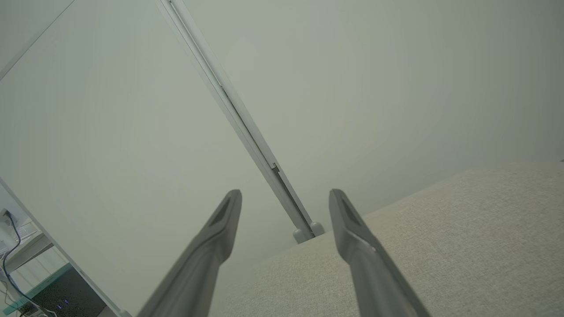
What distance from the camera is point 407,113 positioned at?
2.168 feet

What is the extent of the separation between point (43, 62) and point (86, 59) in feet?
0.569

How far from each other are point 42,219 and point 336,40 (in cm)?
134.4

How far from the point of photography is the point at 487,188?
33.6cm

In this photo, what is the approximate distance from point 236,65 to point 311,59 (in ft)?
0.742

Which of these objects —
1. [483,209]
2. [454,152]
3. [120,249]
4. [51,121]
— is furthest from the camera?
[120,249]

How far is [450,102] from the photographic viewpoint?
0.639m

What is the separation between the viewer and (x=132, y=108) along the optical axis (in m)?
0.719

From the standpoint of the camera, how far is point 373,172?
0.723 metres

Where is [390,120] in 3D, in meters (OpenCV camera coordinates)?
(0.337, -0.168, 0.671)

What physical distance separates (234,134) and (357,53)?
447 mm

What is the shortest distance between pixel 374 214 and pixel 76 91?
99.7 cm

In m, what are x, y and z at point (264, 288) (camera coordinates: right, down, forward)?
(-0.031, 0.209, 0.396)

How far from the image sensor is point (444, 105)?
2.108 ft

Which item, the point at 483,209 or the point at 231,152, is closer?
the point at 483,209

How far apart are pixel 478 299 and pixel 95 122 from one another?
1.051 meters

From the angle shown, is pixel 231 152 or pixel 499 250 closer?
pixel 499 250

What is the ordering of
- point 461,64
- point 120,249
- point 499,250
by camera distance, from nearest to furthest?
point 499,250, point 461,64, point 120,249

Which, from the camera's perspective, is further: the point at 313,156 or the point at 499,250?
the point at 313,156

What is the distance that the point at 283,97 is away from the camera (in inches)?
26.76

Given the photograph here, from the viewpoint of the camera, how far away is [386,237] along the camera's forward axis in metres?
0.356

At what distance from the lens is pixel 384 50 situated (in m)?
0.617

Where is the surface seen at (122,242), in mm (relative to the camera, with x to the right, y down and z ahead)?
(-662, 282, 887)
